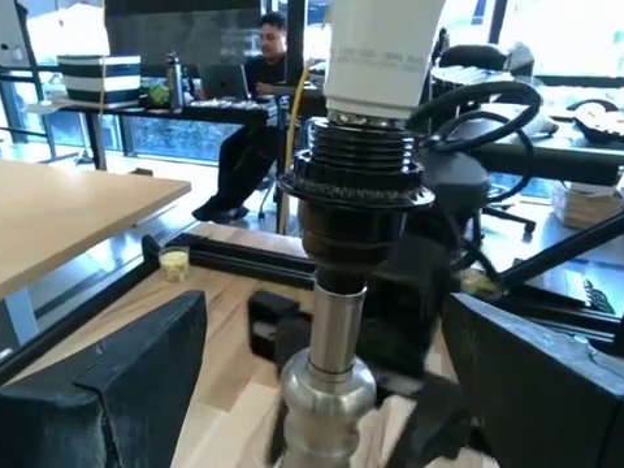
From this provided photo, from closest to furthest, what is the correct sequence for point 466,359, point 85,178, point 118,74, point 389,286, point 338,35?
point 466,359 < point 338,35 < point 389,286 < point 85,178 < point 118,74

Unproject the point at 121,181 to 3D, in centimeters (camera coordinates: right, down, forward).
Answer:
(-45.7, -12.6, 97.4)

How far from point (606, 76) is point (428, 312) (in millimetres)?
3037

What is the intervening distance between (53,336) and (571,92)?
9.901ft

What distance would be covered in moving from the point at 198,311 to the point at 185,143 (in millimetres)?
3389

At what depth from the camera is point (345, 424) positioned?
0.571ft

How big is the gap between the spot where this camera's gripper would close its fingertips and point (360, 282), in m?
0.049

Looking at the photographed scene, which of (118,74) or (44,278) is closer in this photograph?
(44,278)

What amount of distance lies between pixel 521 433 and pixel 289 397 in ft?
0.376

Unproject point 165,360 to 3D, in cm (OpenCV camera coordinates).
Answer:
(-2.8, 2.4, 7.8)

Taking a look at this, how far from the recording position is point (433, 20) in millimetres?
129

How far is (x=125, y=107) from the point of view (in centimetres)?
198.6

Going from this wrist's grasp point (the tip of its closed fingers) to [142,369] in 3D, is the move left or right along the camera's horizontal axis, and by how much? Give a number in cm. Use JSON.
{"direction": "left", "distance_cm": 3.0}

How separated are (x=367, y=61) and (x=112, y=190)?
911mm

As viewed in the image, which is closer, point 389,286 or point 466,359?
point 466,359

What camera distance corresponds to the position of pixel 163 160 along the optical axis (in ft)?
10.875

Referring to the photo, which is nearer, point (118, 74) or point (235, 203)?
point (118, 74)

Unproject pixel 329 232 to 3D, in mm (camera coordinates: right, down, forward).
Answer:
(5, -1, 141)

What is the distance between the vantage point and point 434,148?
1.012 feet

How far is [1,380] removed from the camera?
472 mm

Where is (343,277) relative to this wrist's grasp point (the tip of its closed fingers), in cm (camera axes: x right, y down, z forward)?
(1.0, -0.4, 4.2)

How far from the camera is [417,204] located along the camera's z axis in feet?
0.461

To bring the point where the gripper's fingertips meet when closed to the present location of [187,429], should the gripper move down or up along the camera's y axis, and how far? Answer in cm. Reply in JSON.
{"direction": "down", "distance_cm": 19.7}

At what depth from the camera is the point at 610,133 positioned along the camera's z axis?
31.42 inches

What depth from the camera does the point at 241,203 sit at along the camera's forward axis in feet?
8.258

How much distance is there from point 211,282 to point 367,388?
57.6cm

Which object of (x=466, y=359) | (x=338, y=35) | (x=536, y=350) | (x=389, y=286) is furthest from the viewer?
(x=389, y=286)
